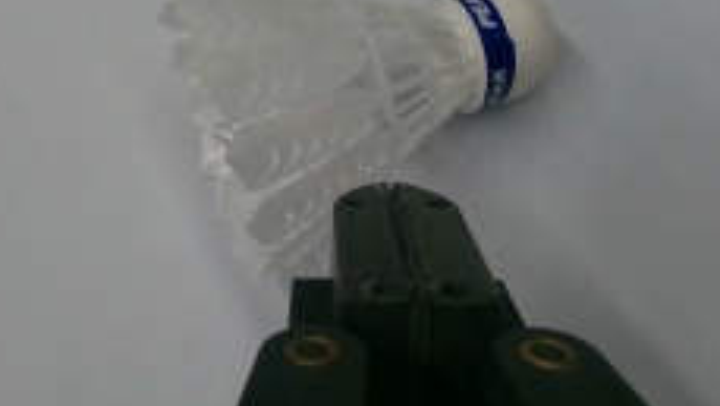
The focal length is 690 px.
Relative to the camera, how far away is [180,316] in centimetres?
14.8

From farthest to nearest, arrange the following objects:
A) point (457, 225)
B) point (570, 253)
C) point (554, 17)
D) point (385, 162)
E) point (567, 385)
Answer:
point (554, 17)
point (570, 253)
point (385, 162)
point (457, 225)
point (567, 385)

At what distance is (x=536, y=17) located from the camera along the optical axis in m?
0.140

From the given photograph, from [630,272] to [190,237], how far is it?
0.093 meters

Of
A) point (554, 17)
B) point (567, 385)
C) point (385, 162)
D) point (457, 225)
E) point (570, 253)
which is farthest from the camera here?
point (554, 17)

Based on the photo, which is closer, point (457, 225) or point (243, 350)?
point (457, 225)

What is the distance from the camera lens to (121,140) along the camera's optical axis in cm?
16.7

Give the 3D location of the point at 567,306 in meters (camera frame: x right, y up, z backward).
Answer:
(0.041, -0.020, -0.137)

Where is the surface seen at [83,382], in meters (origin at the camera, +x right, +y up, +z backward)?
(-0.060, -0.039, -0.146)

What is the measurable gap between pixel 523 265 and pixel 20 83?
138 millimetres

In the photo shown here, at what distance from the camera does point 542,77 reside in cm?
14.7

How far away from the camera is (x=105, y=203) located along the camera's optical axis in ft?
0.528

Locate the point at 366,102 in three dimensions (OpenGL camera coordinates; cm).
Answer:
(0.1, 1.5, -10.3)

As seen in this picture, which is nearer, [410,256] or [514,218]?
[410,256]

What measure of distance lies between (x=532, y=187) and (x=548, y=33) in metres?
0.032

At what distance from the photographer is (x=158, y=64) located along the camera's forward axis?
0.173 m

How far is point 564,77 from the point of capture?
155 mm

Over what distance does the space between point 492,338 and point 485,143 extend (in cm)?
8.3

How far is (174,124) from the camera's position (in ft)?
0.544

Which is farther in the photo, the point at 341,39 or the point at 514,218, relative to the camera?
the point at 514,218

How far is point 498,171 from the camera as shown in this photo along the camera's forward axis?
0.491ft

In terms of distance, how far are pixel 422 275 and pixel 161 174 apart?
0.328 ft
